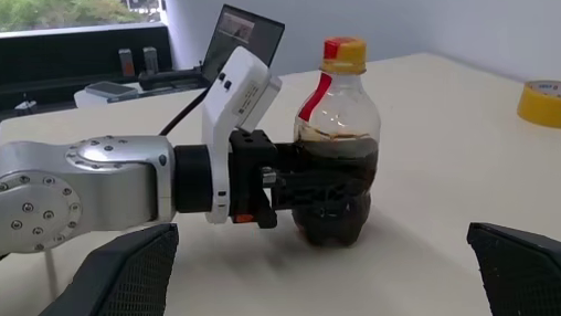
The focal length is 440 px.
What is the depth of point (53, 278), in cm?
34.5
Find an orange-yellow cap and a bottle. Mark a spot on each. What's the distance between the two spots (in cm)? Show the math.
Orange-yellow cap: pixel (345, 52), depth ≈ 30.9 cm
Bottle: pixel (337, 123), depth ≈ 32.1 cm
Difference across the image ≈ 4.8 cm
Depth difference = 32.1 − 30.9 = 1.2 cm
Distance = √(difference across the image² + depth difference²) = √(4.8² + 1.2²) = 4.9 cm
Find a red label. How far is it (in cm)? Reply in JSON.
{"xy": [325, 80], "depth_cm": 32.2}
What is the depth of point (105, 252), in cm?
7.8
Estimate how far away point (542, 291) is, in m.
0.08
